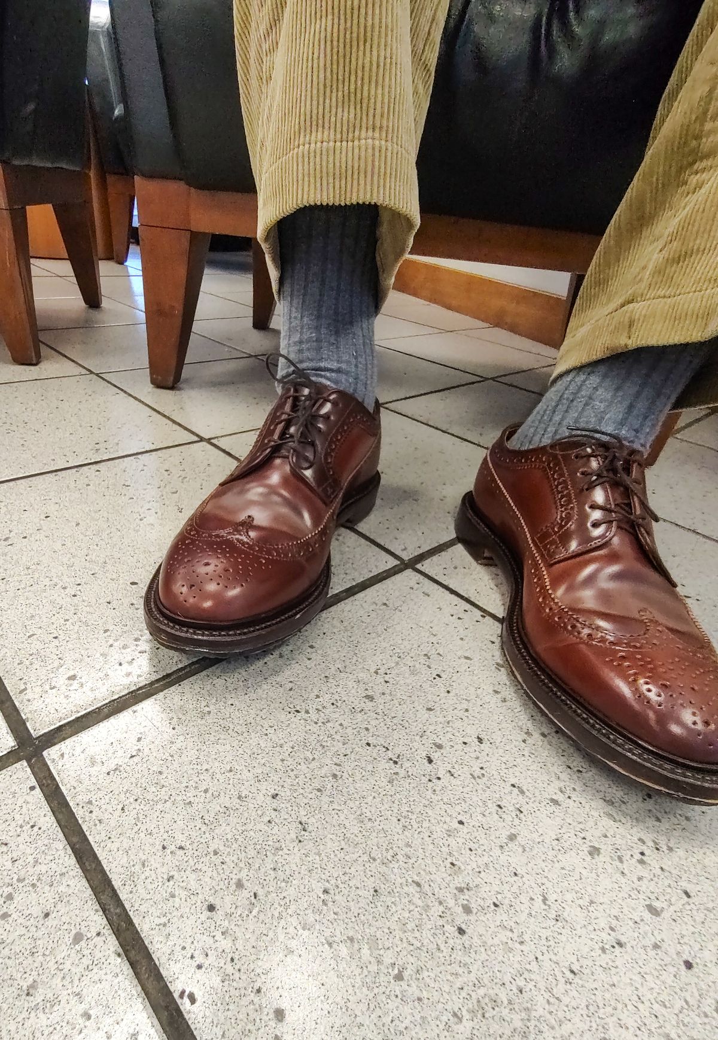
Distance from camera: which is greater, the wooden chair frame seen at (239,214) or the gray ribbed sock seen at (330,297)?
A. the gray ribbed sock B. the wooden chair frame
B. the wooden chair frame
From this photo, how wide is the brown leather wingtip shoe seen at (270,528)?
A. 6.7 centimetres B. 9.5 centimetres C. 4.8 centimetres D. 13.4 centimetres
B. 9.5 centimetres
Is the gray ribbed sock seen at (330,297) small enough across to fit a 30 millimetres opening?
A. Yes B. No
B. No
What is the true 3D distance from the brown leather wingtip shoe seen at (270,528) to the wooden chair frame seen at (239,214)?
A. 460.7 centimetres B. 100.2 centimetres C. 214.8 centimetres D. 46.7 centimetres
D. 46.7 centimetres
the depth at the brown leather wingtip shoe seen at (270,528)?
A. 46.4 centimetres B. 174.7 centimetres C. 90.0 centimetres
A. 46.4 centimetres
